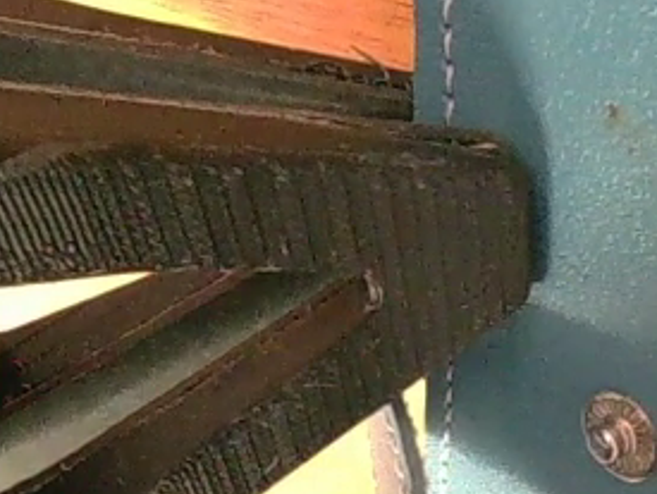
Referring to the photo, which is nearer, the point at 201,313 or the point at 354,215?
the point at 354,215

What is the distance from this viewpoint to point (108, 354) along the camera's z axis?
3.94 inches

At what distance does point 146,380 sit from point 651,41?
0.195ft

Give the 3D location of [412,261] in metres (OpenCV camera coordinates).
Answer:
(0.007, 0.001, 0.076)

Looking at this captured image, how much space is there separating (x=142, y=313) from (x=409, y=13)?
0.140ft

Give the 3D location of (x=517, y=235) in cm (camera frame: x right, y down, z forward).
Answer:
(1.6, -0.1, 7.8)

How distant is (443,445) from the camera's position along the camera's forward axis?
0.104m

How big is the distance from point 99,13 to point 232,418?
0.124 feet

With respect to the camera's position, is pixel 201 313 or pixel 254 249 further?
pixel 201 313

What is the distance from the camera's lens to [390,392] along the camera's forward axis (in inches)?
3.22

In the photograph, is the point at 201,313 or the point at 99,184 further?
the point at 201,313

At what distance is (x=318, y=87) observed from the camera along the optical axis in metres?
0.087

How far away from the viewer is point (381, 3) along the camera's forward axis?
0.106m

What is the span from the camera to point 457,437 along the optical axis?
101 millimetres

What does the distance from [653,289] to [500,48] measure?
0.022 metres

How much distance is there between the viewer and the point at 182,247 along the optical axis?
68 mm

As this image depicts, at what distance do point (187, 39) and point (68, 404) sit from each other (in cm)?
4.0

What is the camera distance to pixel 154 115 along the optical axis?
0.225 ft

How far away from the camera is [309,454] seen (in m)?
0.082

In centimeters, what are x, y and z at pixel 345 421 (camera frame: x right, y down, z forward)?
(0.1, 1.5, 8.2)
